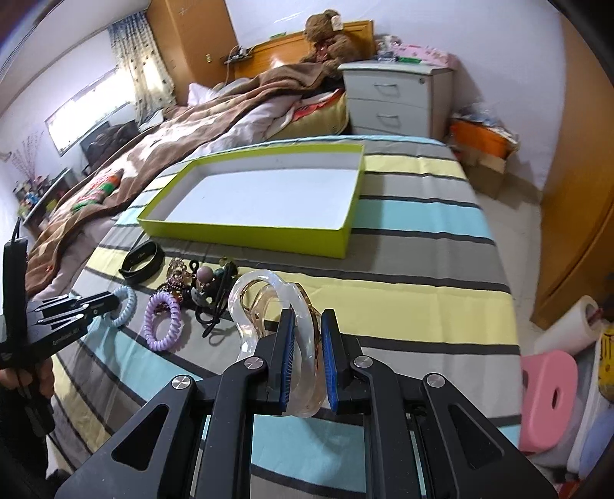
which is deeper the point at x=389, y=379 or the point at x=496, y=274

That would be the point at x=496, y=274.

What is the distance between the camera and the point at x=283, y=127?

Somewhere near 791 millimetres.

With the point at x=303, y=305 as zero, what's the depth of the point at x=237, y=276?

Around 84 millimetres deeper.

